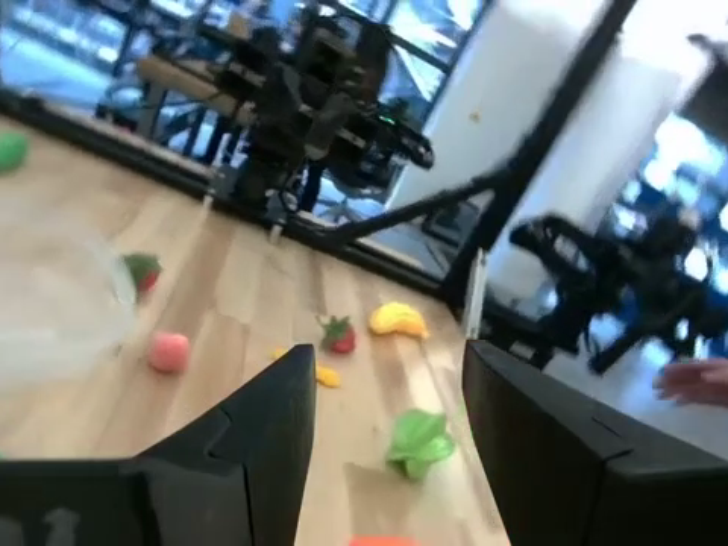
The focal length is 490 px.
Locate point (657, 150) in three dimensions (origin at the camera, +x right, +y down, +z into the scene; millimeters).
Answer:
(2429, -1013, 4175)

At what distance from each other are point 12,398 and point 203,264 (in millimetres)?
281

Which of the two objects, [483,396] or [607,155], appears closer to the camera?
[483,396]

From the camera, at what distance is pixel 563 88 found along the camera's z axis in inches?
28.96

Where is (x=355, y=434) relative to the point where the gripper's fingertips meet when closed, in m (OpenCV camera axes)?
(-0.012, 0.112, 0.293)

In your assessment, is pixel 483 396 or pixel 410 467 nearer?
pixel 483 396

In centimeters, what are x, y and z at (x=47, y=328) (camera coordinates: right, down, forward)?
(-22.0, 3.8, 32.9)

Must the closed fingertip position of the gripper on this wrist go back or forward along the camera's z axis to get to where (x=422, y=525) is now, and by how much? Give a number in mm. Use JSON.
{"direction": "forward", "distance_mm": 237}

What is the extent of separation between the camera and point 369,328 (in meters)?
0.60

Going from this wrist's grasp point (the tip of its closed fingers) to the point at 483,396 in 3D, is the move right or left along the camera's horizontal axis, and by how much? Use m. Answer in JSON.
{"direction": "right", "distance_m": 0.017}

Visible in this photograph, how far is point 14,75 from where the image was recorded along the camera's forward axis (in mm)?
3527

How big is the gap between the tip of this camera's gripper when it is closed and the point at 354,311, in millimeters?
519

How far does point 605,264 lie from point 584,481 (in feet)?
2.86

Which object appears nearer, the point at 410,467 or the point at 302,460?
the point at 302,460

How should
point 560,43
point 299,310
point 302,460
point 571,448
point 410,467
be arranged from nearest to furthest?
point 571,448, point 302,460, point 410,467, point 299,310, point 560,43

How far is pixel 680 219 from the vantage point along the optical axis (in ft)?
2.64

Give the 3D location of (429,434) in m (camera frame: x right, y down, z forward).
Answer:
(0.051, 0.126, 0.384)

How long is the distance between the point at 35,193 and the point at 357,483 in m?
0.44

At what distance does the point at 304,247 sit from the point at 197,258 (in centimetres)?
22.6

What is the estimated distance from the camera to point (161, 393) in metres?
0.34

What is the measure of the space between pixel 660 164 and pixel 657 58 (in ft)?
2.74

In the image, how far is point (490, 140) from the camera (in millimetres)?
4765

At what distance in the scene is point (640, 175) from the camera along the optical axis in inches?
167.29

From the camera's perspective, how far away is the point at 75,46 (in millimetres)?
3905

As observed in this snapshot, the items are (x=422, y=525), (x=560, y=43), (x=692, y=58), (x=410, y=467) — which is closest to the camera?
(x=422, y=525)

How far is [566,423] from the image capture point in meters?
0.07

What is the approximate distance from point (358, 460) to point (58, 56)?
15.600 ft
